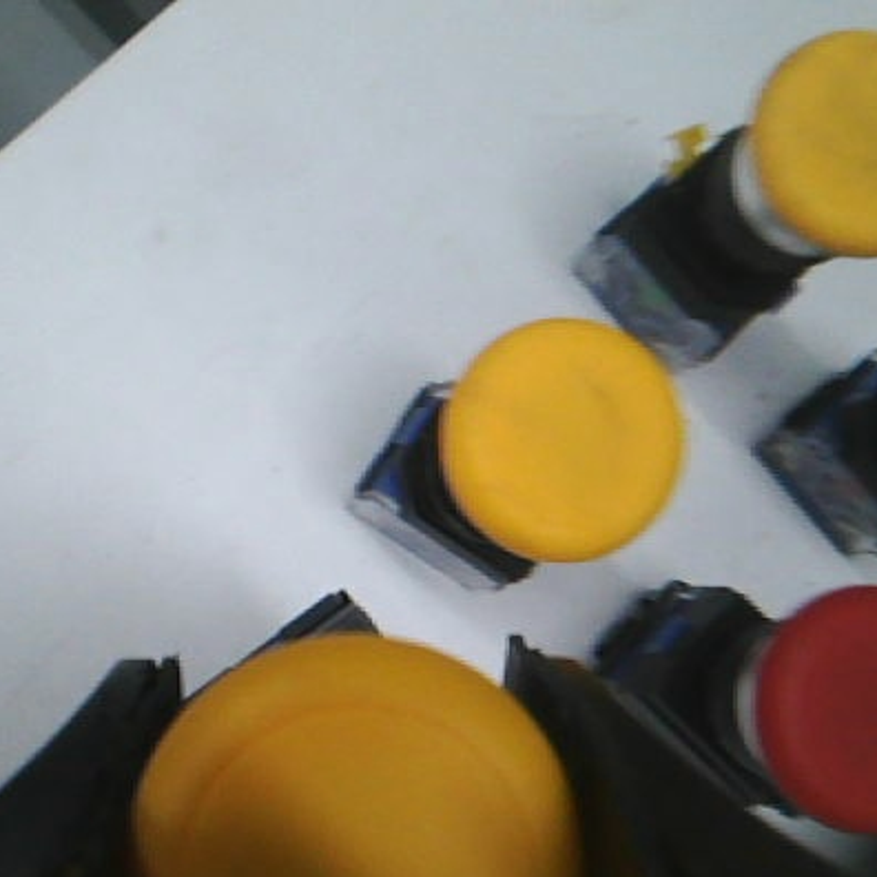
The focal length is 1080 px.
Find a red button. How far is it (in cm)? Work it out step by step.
Position in the image: (871, 692)
Endpoints: (871, 587), (871, 831)
Apparent size = 831 - 587 = 244 px
True size ≈ 3.6 cm
Depth = focal length * true size / apparent size = 1080 * 3.6 / 244 = 15.9 cm
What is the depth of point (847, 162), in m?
0.17
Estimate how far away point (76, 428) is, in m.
0.22
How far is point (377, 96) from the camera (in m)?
0.24
